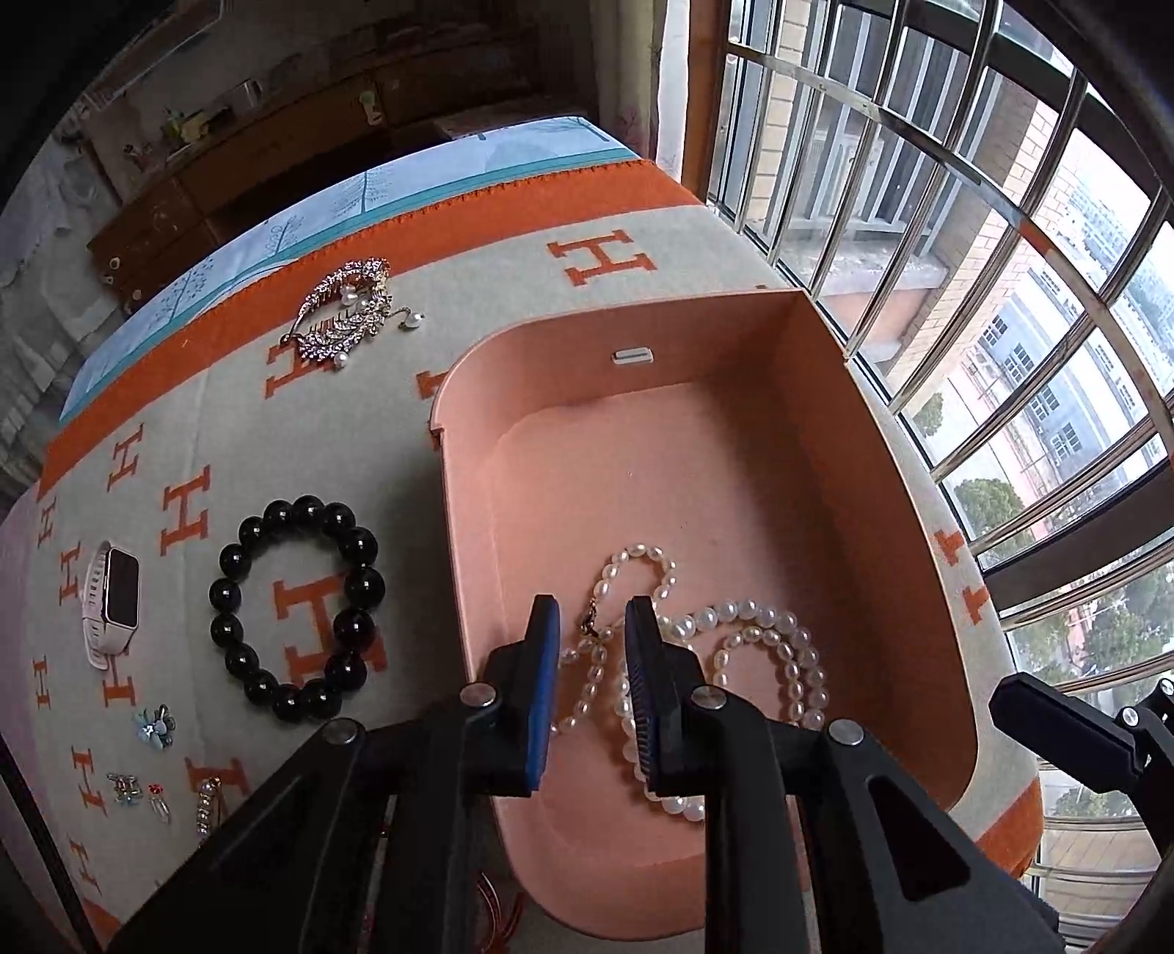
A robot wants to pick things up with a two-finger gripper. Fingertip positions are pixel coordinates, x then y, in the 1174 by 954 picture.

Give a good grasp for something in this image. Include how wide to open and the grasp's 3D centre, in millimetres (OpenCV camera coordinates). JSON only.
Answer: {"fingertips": [[208, 665], [271, 597]], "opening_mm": 51, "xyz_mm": [-144, 56, 140]}

